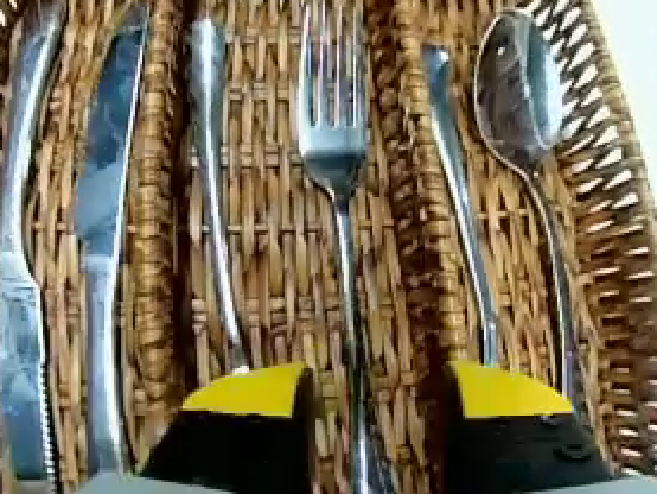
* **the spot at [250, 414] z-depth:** 96 millimeters
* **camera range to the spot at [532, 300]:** 183 millimeters
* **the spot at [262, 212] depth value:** 177 millimeters
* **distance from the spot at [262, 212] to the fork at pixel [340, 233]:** 29 millimeters
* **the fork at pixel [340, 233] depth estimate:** 178 millimeters
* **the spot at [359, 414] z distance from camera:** 166 millimeters
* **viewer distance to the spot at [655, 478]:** 146 millimeters
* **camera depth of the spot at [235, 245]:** 174 millimeters
